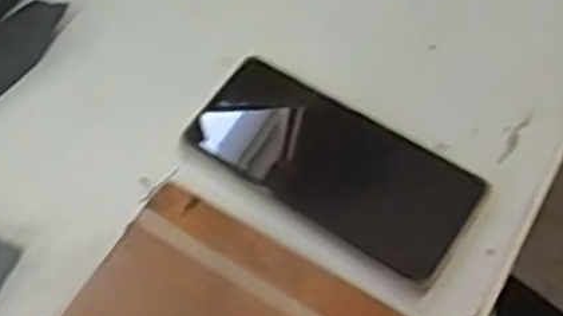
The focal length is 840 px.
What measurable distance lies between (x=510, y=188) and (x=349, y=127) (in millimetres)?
94

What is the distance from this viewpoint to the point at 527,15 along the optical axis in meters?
0.537

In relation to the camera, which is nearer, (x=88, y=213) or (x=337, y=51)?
(x=88, y=213)

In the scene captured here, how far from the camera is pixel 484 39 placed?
0.529 m

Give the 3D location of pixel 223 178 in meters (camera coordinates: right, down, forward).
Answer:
(-0.032, 0.012, 0.474)

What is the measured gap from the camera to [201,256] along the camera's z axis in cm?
44.7

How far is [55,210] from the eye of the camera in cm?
46.8

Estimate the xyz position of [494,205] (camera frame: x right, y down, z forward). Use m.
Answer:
(0.115, 0.026, 0.469)

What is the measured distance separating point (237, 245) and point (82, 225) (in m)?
0.088

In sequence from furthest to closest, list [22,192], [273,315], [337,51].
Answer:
1. [337,51]
2. [22,192]
3. [273,315]

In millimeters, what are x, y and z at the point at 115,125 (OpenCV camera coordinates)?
(-97, -19, 489)

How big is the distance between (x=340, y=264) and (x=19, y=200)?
7.26 inches

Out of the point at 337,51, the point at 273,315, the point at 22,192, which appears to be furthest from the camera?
the point at 337,51

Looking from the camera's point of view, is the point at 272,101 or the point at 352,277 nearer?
the point at 352,277

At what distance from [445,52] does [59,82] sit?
0.238 m

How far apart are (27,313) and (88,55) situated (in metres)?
0.164

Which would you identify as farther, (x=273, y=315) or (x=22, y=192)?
(x=22, y=192)

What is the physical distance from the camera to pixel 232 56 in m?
0.529

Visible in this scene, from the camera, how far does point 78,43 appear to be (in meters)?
0.521

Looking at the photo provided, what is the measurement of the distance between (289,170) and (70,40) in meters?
0.165

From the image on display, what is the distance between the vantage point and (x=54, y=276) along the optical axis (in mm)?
451

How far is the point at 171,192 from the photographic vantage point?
46.6cm

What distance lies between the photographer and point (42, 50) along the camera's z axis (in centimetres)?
52.1
